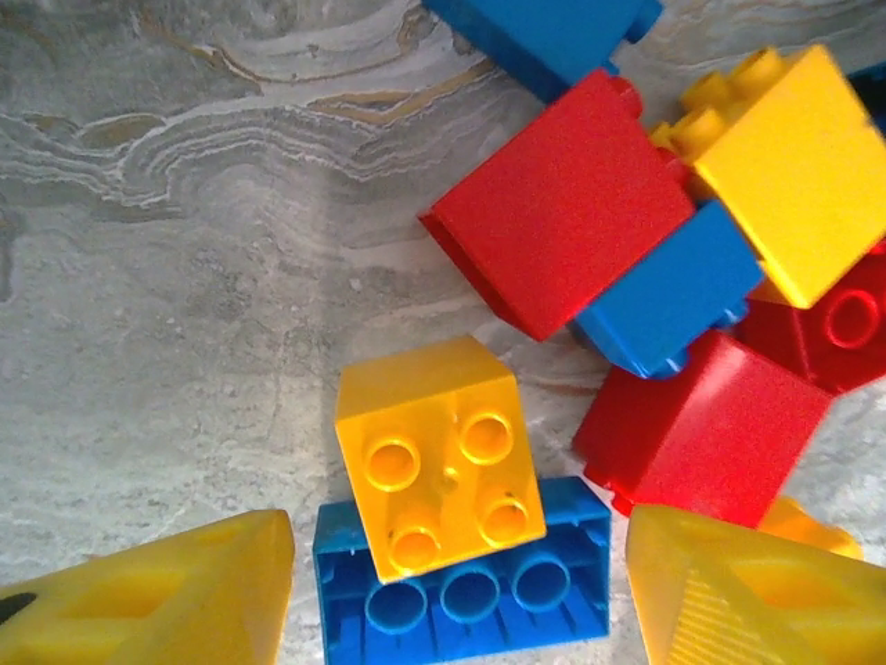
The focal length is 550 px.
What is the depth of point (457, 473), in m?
0.092
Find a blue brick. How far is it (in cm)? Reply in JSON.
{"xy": [463, 610], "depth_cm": 11.8}
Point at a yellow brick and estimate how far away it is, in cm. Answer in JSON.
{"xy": [429, 419], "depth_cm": 9.0}
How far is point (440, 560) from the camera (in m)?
0.094
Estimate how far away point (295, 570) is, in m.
0.133
